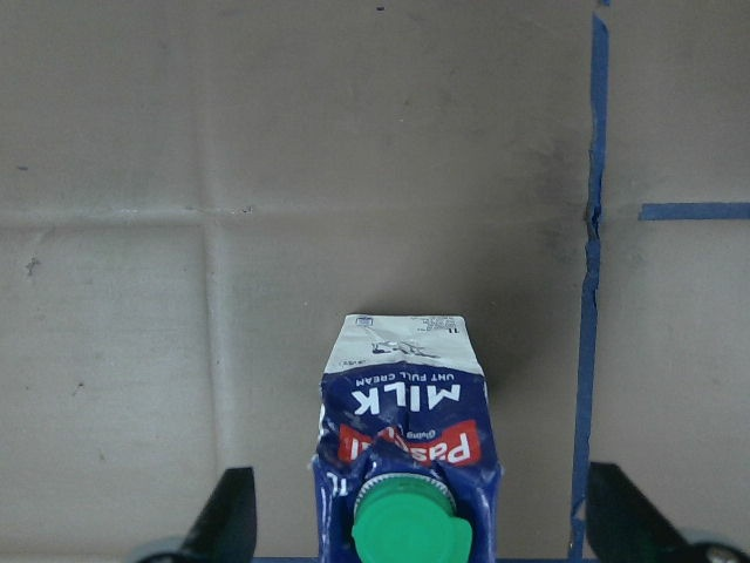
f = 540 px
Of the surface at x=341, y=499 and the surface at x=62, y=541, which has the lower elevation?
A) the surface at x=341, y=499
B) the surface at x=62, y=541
B
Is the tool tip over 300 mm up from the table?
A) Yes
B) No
B
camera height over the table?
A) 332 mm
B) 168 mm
A
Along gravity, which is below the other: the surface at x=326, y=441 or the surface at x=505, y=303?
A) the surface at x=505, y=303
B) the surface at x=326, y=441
A
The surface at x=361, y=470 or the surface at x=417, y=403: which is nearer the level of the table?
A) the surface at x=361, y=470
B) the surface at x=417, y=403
B
